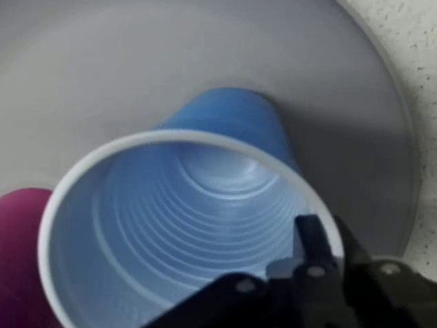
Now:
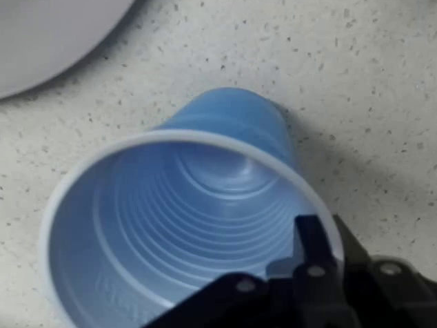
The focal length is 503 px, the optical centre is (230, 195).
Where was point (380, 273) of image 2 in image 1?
on the gripper
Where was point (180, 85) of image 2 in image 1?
hidden
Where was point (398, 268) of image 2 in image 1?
on the gripper
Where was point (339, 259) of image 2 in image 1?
on the gripper
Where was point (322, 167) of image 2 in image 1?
out of view
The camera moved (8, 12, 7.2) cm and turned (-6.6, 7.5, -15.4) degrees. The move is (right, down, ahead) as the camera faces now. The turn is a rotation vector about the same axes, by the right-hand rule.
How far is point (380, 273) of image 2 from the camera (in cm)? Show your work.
In image 1: it moves with the camera, so can't triangulate
Depth by eye ≈ 12.5 cm
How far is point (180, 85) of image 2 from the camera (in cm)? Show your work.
In image 1: hidden, so can't triangulate
Depth by eye ≈ 26.0 cm
